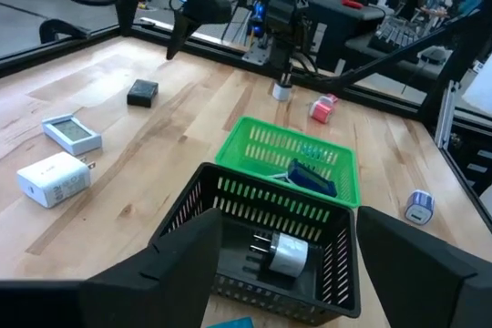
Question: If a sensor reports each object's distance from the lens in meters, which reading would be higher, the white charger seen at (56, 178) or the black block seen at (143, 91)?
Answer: the black block

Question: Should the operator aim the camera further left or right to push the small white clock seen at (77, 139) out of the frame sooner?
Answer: right

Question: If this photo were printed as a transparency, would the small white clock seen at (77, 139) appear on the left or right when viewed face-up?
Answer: left

